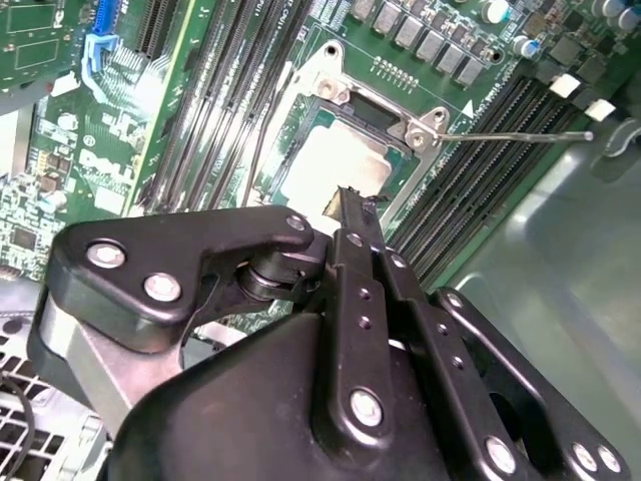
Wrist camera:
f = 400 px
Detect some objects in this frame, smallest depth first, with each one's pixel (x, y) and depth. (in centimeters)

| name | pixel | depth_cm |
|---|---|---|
| green circuit board | [44, 38] | 12.6 |
| black memory slot | [153, 32] | 15.3 |
| blue plastic clip | [91, 61] | 15.6 |
| silver cylindrical capacitor | [522, 45] | 15.7 |
| green motherboard | [154, 106] | 17.8 |
| green circuit board | [89, 158] | 19.0 |
| black memory slot | [477, 178] | 19.3 |
| silver cylindrical capacitor | [53, 202] | 19.6 |
| perforated metal grille | [67, 434] | 23.5 |

